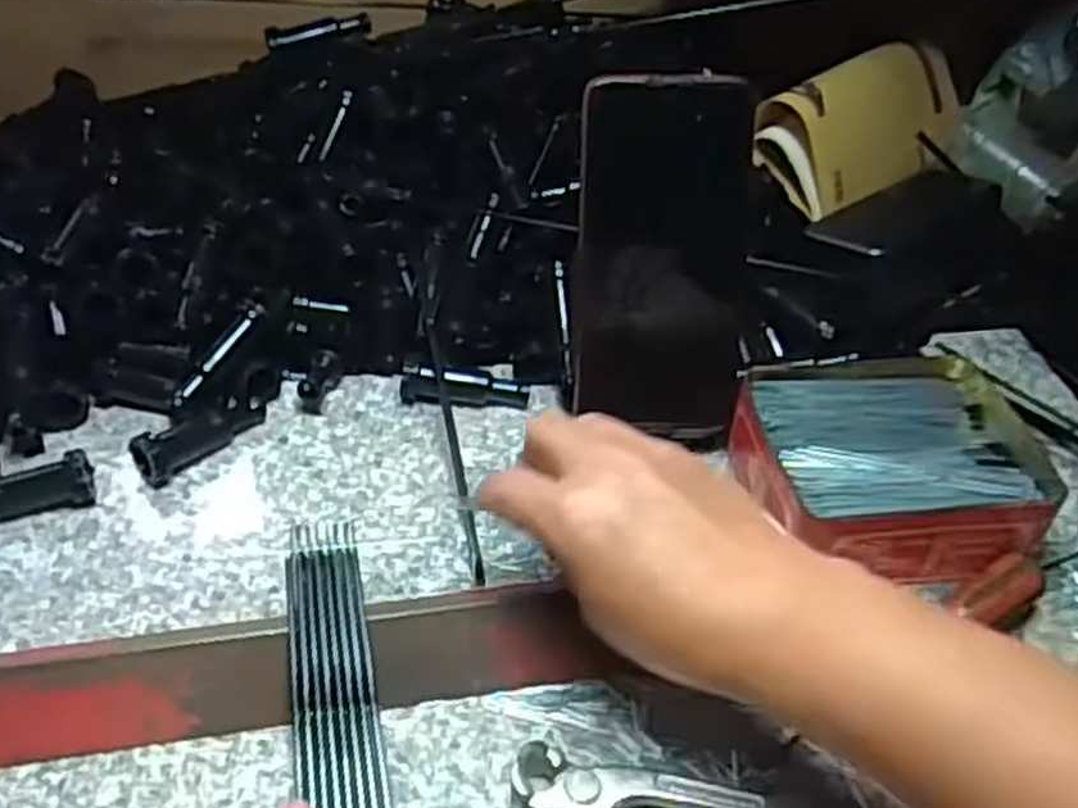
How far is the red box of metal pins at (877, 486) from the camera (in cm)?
47.7
